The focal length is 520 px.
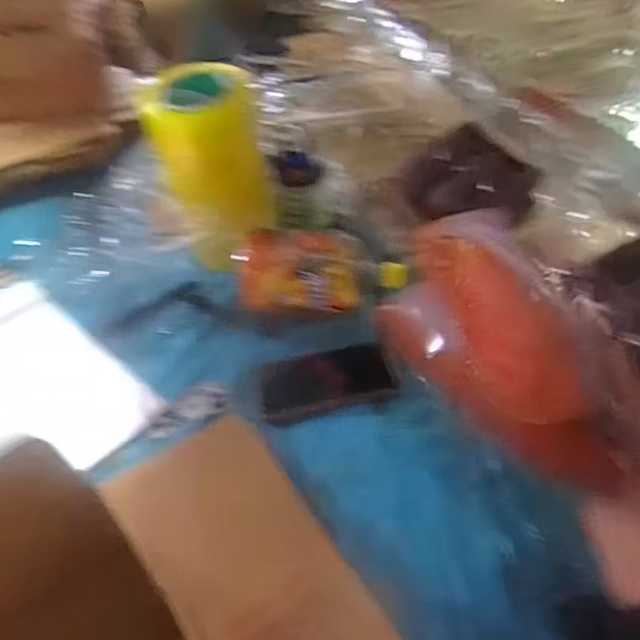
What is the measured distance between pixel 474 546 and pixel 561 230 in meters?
0.419

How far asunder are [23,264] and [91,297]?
11.1 cm

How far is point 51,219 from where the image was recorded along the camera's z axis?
0.775 meters

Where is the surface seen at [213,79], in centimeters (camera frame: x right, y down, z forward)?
(-12.3, -27.7, 59.6)

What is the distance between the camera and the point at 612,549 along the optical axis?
344mm

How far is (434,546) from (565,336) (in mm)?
300

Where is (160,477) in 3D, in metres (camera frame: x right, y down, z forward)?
(-0.154, 0.152, 0.497)

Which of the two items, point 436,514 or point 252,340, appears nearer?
point 436,514

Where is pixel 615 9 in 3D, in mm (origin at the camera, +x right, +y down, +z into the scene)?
(332, -349, 581)

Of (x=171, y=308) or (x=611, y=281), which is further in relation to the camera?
(x=171, y=308)

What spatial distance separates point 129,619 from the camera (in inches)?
16.47

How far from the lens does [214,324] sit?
2.178ft

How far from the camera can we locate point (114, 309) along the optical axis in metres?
0.648

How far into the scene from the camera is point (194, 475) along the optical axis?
19.88 inches

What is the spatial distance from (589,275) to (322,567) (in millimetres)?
441

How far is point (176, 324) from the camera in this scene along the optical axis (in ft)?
2.147

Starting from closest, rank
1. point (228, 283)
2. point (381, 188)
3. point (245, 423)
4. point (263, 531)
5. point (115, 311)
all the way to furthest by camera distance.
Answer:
point (263, 531)
point (245, 423)
point (115, 311)
point (228, 283)
point (381, 188)

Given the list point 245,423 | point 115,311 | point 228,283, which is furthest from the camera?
point 228,283

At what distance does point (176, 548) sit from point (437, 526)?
240mm

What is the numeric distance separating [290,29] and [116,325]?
90.4 cm

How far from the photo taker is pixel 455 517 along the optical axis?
49.4 cm

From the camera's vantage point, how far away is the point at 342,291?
62.5cm
